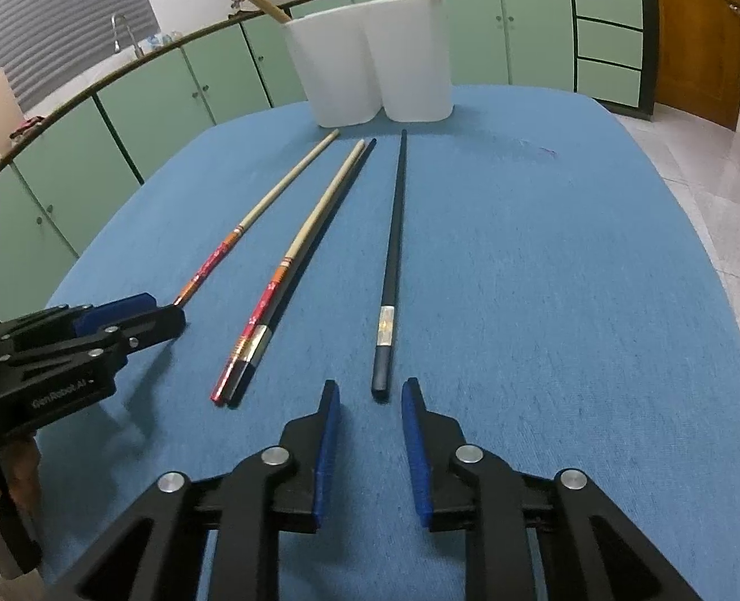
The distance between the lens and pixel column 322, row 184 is 25 cm.
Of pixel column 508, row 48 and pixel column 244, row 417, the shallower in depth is pixel column 244, row 417.
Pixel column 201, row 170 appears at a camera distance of 35 cm.
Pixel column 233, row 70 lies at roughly 144 cm from the camera.
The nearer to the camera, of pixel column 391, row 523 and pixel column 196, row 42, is pixel column 391, row 523.
